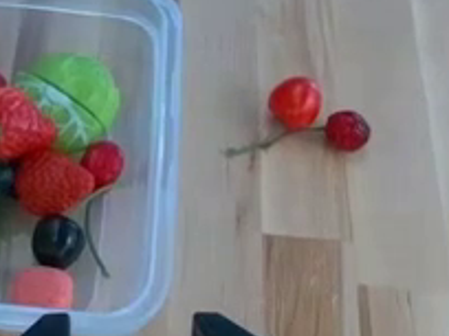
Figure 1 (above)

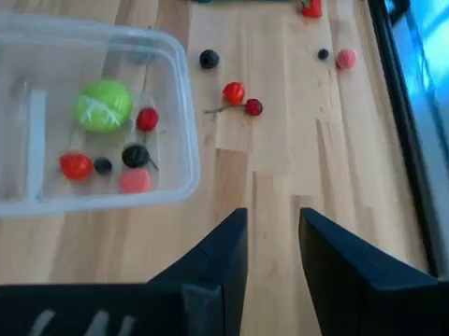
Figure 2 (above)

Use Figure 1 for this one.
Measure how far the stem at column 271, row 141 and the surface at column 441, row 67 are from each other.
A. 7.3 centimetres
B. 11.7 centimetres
B
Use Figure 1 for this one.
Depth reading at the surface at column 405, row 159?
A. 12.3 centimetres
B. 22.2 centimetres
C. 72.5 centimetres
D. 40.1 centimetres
D
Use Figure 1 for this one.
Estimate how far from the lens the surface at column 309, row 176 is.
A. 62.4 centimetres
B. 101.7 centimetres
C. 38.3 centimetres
C
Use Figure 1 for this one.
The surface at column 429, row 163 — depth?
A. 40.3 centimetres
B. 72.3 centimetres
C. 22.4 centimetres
A
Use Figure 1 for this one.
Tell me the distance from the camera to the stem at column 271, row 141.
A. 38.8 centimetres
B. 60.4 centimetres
A
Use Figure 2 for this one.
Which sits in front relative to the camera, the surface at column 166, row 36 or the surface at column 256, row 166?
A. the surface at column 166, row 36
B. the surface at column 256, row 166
A
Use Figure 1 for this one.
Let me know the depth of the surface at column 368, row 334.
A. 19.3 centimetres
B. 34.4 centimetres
B
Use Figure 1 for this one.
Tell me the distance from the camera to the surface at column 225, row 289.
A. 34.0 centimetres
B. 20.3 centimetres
A
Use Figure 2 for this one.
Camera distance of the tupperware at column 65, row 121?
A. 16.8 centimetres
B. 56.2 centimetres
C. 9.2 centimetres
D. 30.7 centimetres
D
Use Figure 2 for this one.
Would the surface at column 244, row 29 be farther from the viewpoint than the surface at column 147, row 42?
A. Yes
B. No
A
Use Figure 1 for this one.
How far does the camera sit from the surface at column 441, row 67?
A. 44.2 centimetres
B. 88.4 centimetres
A
